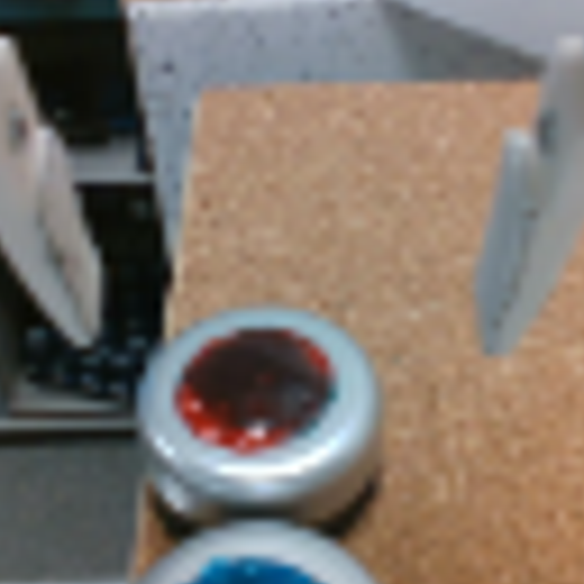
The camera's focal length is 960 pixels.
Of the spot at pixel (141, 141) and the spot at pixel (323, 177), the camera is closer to the spot at pixel (323, 177).
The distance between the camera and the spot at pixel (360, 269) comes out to 35.2cm.
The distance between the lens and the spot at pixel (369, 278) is 34.9cm.
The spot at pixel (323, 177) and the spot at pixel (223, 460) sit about 17.2cm from each other.
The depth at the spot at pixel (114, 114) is 166.0cm.
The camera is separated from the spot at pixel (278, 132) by 41.7cm.
